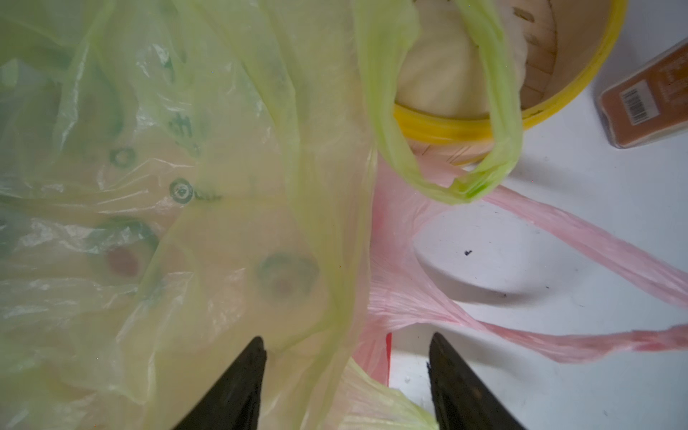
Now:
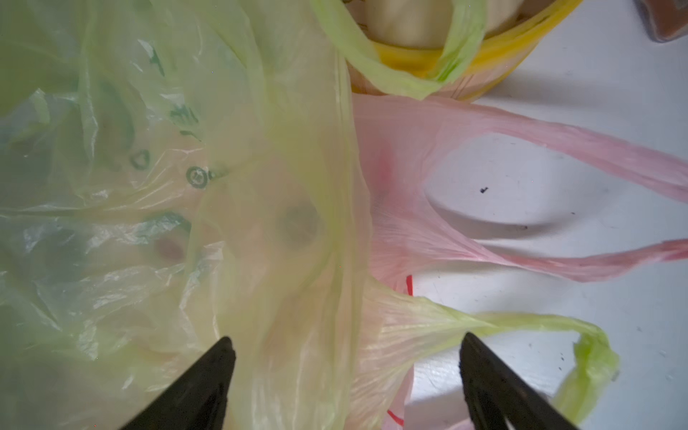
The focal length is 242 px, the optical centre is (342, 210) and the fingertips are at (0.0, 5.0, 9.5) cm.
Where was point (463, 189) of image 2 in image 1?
[449, 249]
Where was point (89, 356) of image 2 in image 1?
out of view
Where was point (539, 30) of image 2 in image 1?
[532, 120]
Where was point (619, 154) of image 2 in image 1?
[601, 243]
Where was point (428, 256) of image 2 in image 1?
[410, 315]
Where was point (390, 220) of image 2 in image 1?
[376, 271]
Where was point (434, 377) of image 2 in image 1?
out of view
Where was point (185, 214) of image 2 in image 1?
[154, 229]
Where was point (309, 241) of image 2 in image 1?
[297, 296]
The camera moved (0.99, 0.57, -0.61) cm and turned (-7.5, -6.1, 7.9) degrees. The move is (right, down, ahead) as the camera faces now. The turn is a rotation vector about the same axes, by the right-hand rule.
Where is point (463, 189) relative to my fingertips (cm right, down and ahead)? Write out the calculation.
In image 1: (449, 249)
Lens distortion: small
Corrected for the turn = (449, 249) rotated by (7.5, 6.1, -7.9) degrees = (483, 201)
Parallax in x = 483 − 463 = 20 px
Pixels from centre = 483 − 342 = 141 px
Depth = (focal length × move right − pixels from centre × move ahead) ÷ parallax = (242 × 0.99 − 141 × (-0.61)) ÷ 20 = (239.58 − (-86.01)) ÷ 20 = 325.59 ÷ 20 = 16.3 cm
Right of the camera = (x − centre x) × depth ÷ focal length = (463 − 342) × 16.3 ÷ 242 = 8.2 cm
Down from the camera = (y − centre y) × depth ÷ focal length = (189 − 210) × 16.3 ÷ 242 = -1.4 cm
From the fingertips = (right, down, depth) − fingertips = (8.2, -1.4, 16.3) − (0.0, 5.0, 9.5) = (8.2, -6.4, 6.8) cm
Would the fingertips close on that exact spot? no
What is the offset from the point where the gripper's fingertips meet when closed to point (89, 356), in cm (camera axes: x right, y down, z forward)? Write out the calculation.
In image 1: out of view, so can't triangulate
Depth by eye ≈ 17.2 cm
Right of the camera ≈ -18.0 cm
Down from the camera ≈ 9.8 cm
From the fingertips = (right, down, depth) − fingertips = (-18.0, 9.8, 17.2) − (0.0, 5.0, 9.5) = (-18.0, 4.8, 7.7) cm
Would the fingertips close on that exact spot? no
